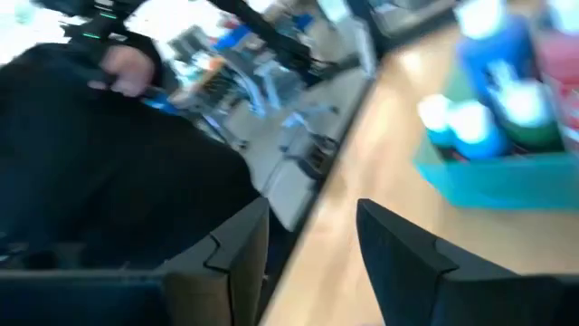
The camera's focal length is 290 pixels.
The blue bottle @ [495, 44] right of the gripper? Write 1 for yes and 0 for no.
1
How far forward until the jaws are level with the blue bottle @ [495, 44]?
0.139 metres
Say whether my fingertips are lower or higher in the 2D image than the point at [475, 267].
Higher
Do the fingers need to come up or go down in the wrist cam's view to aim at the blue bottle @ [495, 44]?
Up
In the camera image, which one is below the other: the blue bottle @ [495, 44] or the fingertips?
The fingertips
